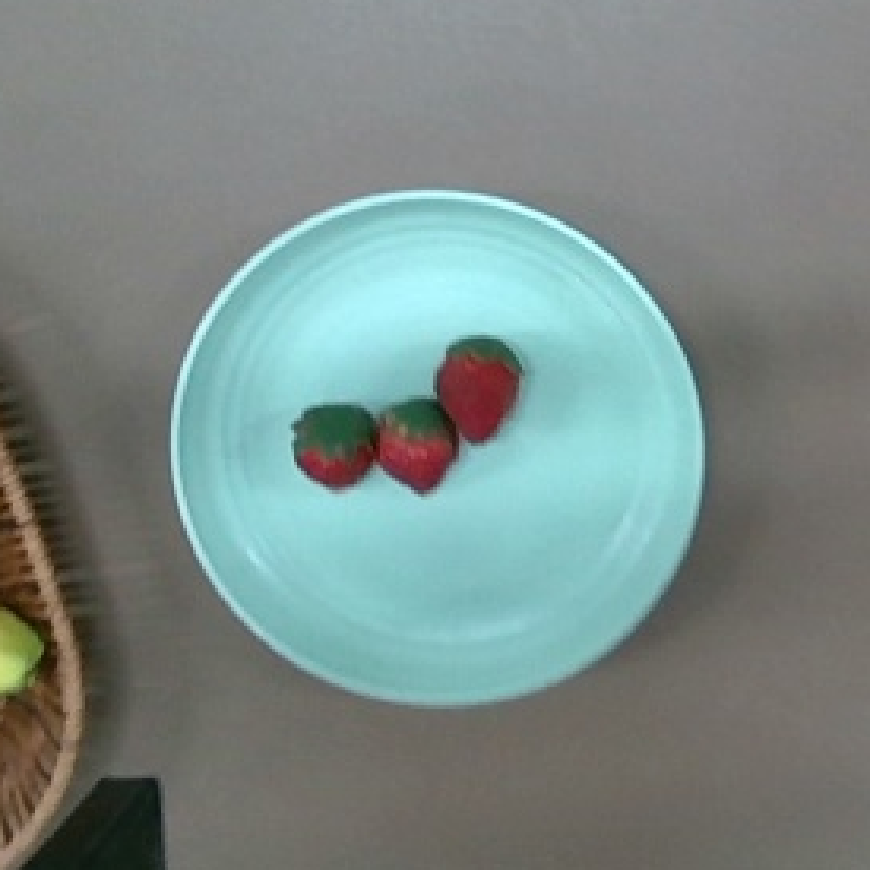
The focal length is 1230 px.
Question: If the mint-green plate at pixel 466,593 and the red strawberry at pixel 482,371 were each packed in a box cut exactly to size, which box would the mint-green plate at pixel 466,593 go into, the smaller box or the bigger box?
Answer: the bigger box

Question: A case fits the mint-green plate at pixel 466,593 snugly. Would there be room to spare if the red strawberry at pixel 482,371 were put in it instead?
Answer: yes

